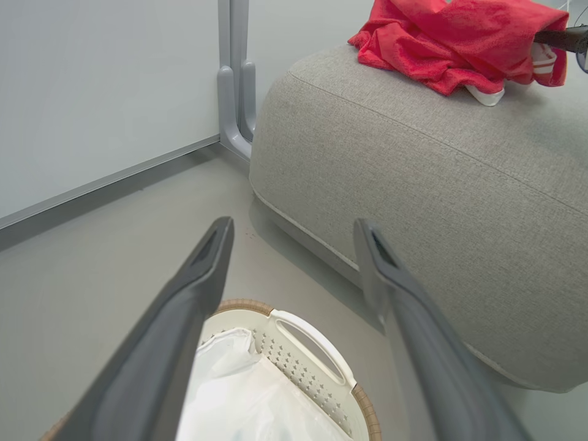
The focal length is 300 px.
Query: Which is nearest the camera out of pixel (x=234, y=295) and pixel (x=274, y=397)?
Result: pixel (x=274, y=397)
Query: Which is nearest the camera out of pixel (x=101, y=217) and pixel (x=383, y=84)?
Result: pixel (x=383, y=84)
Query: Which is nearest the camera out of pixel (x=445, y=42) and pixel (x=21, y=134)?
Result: pixel (x=445, y=42)
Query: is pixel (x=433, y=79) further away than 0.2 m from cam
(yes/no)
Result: Yes.
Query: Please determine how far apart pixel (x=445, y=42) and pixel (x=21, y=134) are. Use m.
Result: Best guess: 0.62 m.
